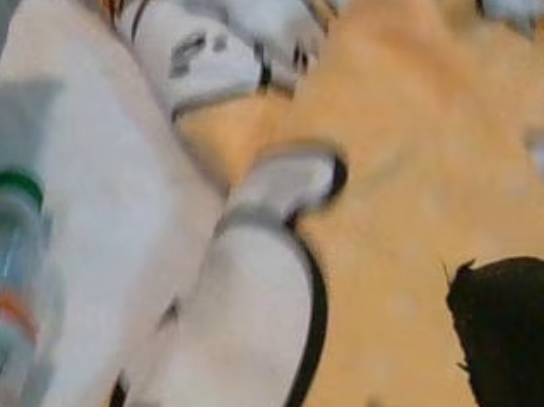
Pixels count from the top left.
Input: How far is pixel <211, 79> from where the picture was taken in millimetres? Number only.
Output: 379
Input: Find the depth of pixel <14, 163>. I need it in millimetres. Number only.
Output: 341
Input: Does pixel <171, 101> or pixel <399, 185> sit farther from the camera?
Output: pixel <171, 101>
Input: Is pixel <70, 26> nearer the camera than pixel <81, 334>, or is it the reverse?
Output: pixel <81, 334>
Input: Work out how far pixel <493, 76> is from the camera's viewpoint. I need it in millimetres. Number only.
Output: 346
